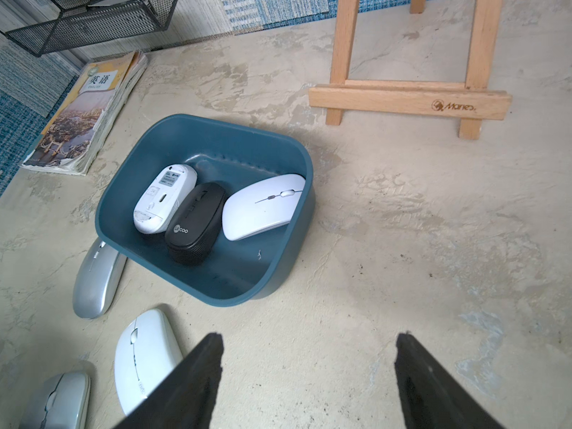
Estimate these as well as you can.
<question>fingertips to the flat white mouse at <262, 207>, forward component along the gripper's axis only?</question>
<answer>0.181 m</answer>
<question>quick check: the flat white mouse at <262, 207> left or right of the tool tip</question>
<answer>left</answer>
<question>Project the fingertip-to-upturned white mouse at <164, 198> vector onto the approach axis: how long is it?</question>
<answer>0.216 m</answer>
<question>Robot, how far are your fingertips from the black mouse at <195, 222>?</question>
<answer>0.234 m</answer>
<question>The gripper must shift which way to line up with the upturned white mouse at <164, 198>, left or right?</question>
<answer>left</answer>
